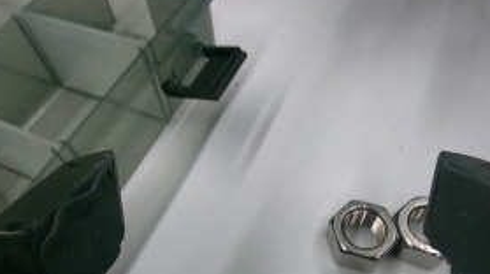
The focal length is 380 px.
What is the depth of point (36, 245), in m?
0.06
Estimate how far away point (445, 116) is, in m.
0.17
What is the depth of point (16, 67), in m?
0.16
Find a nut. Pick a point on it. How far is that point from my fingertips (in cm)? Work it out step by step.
Where the fingertips would meet: at (266, 171), depth ≈ 10.8 cm
Nut: at (362, 229), depth ≈ 13.9 cm
Ahead = object depth − fingertip depth = 13.9 − 10.8 = 3.1 cm
Right of the fingertips ≈ 3.7 cm
Down from the fingertips ≈ 2.0 cm
Total distance = √(ahead² + right² + down²) = √(3.1² + 3.7² + 2.0²) = 5.2 cm
